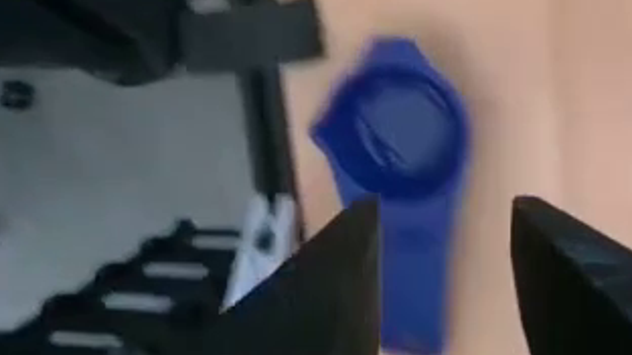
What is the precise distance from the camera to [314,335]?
6.4 cm

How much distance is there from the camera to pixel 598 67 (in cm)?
21.0

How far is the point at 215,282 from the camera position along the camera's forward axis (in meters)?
0.435

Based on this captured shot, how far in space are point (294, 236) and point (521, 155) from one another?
9.9 cm

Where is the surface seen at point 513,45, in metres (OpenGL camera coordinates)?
(0.069, 0.045, -0.219)

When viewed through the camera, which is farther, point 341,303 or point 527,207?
point 527,207

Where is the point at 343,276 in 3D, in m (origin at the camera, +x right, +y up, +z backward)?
(0.003, -0.011, -0.076)

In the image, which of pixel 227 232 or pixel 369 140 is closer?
pixel 369 140

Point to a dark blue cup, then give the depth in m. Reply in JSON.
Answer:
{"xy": [396, 145], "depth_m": 0.236}

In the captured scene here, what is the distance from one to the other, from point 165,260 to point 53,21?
20.67 inches

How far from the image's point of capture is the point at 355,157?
238 mm

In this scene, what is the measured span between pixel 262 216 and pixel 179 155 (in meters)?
1.071

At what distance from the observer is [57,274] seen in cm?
155.5

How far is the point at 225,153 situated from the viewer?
1.277m

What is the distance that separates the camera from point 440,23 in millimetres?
227

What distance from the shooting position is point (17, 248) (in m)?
1.581

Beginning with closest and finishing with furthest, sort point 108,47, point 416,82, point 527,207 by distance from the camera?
point 527,207 → point 416,82 → point 108,47

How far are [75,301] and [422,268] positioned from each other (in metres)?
0.266
